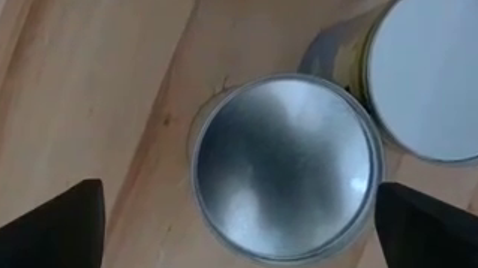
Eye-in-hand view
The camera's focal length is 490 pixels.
Question: Camera-to-silvery-topped can located at (x=286, y=166) range?
Answer: approximately 17.2 cm

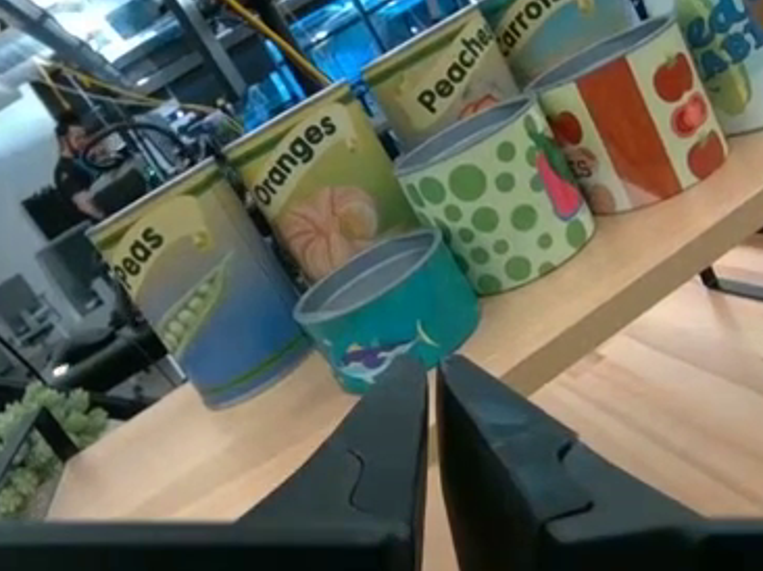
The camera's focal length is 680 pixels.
Question: Camera-to-cans located at (x=513, y=186) range?
Answer: approximately 23.8 cm

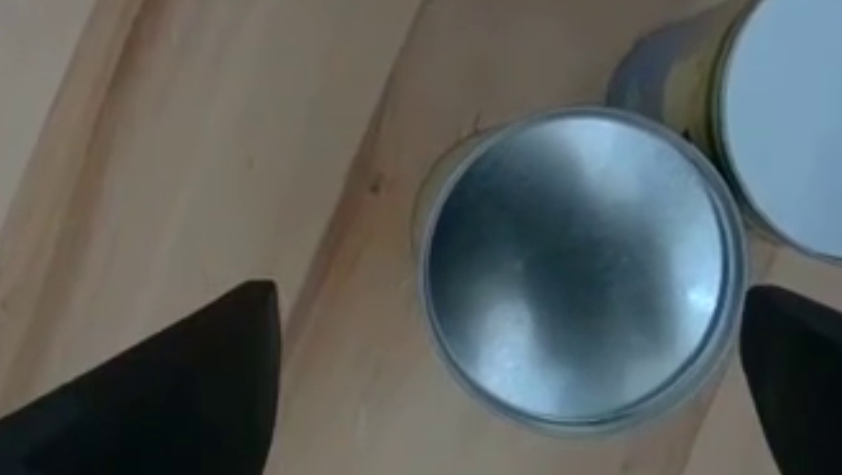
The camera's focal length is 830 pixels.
Question: Camera-to-can located at (x=580, y=261) range?
Answer: approximately 17.3 cm

